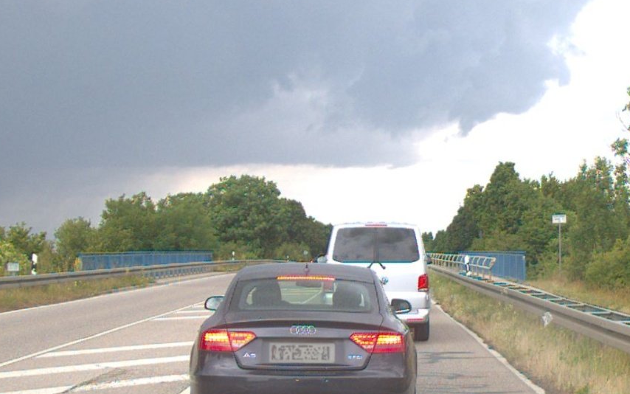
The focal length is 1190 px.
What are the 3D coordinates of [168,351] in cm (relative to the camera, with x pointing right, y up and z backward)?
(-225, -227, -1849)

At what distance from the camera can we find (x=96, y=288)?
42.3 m

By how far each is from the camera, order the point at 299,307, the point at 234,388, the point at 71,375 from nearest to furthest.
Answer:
the point at 234,388, the point at 299,307, the point at 71,375

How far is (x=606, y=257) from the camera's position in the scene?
39.5 meters

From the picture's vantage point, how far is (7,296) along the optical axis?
31.7 metres

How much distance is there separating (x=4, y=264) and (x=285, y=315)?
30400 mm

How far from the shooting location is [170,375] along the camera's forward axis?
1488cm

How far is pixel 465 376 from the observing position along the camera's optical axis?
14.7 metres

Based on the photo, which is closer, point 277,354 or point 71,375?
point 277,354

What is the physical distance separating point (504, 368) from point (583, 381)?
9.95 ft

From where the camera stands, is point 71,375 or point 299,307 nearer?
point 299,307

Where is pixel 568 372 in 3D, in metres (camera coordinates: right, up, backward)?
(2.95, -1.95, -13.61)

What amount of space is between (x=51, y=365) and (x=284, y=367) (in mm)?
7948

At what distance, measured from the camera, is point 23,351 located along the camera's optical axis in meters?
18.4

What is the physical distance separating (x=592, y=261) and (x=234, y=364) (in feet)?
119

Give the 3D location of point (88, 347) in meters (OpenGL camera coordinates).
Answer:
(-3.59, -2.28, -19.11)

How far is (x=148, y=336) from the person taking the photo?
21.7 meters

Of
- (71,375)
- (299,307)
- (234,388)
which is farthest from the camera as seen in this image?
(71,375)

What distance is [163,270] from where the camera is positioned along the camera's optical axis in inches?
2189

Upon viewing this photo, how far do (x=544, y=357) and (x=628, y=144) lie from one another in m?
18.2

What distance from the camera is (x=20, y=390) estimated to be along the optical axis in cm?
1314

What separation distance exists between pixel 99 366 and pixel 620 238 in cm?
3121
